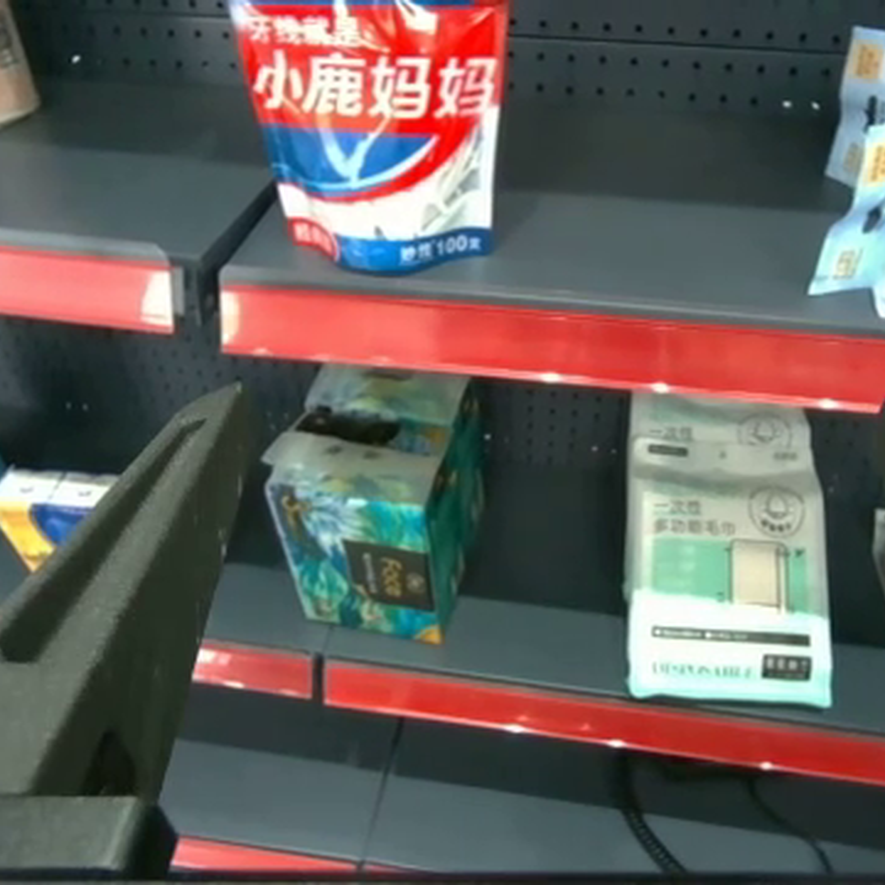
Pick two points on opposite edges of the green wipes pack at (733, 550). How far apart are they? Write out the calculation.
Actual span ~ 16.9 cm
Opposite edges: (628, 550), (824, 550)
Span in pixels = 824 - 628 = 196 px
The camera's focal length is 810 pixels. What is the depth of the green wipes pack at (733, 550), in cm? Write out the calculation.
Depth = focal length * actual span / span in pixels = 810 * 16.9 / 196 = 69.8 cm
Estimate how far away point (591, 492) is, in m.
0.867
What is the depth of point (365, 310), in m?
0.448
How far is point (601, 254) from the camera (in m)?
0.475
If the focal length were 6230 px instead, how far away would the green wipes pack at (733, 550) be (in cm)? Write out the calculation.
Depth = focal length * actual span / span in pixels = 6230 * 16.9 / 196 = 537.2 cm
